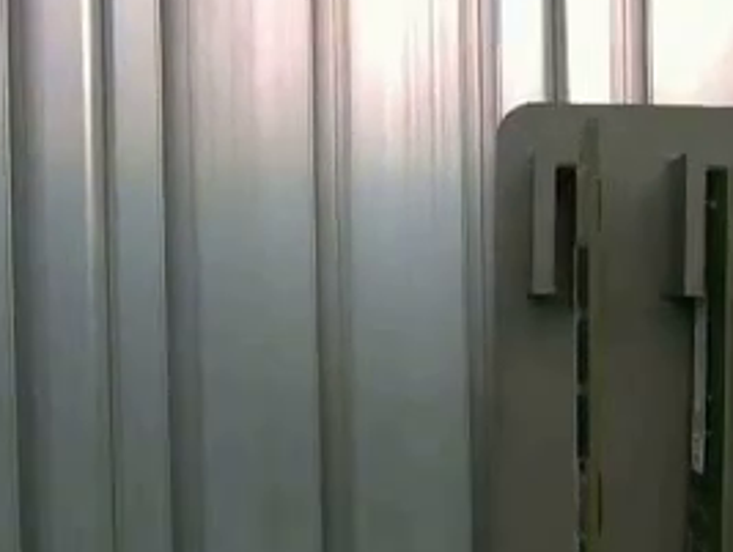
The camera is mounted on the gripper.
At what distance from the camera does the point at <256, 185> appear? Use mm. Roughly 292 millimeters.
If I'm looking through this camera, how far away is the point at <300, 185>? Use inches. 11.4 inches, roughly.
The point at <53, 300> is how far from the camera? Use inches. I'd estimate 11.7 inches.
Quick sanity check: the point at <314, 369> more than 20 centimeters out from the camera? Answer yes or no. yes
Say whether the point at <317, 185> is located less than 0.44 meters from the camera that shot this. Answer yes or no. yes
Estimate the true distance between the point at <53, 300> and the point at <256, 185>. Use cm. Just about 6.1 centimeters.
